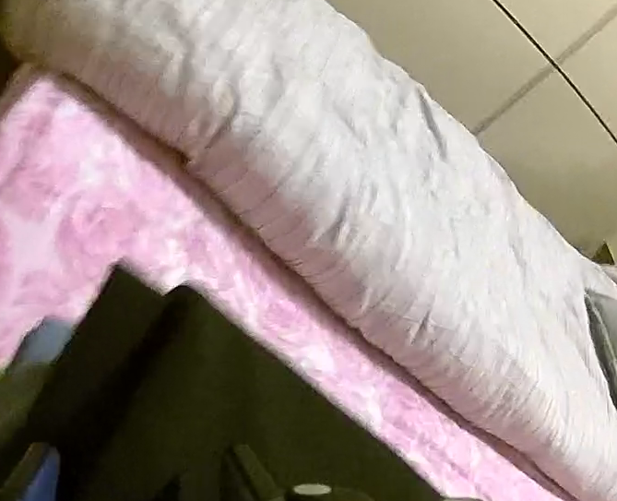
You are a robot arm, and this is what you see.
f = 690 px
Operator: Is it pixel [526, 179] or pixel [535, 397] that's closer to the camera?
Robot: pixel [535, 397]
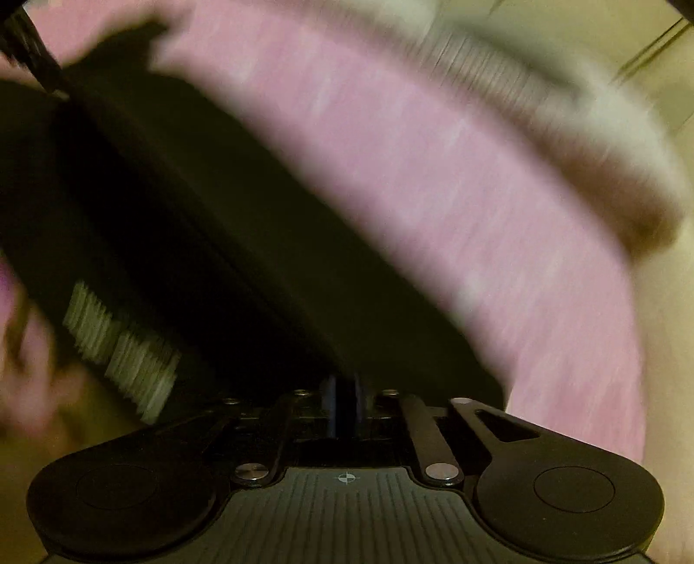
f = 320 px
Operator: Is it pixel [479, 67] or pixel [545, 332] that's closer to the camera?
Robot: pixel [545, 332]
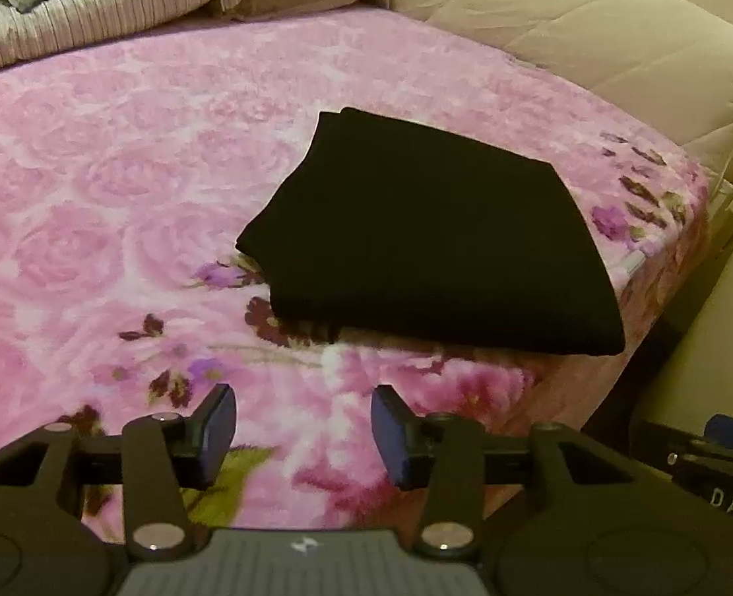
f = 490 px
Operator: Is it pixel [681, 53] or pixel [532, 387] that's closer to the camera?
Robot: pixel [532, 387]
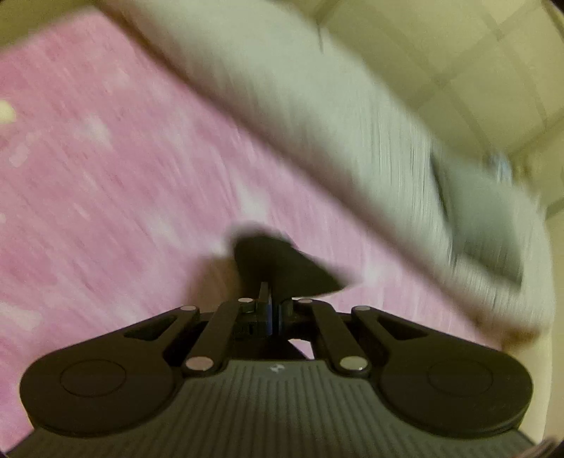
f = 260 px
Operator: Is it pixel [216, 205] or pixel [366, 140] that's closer to the camera?
Robot: pixel [216, 205]
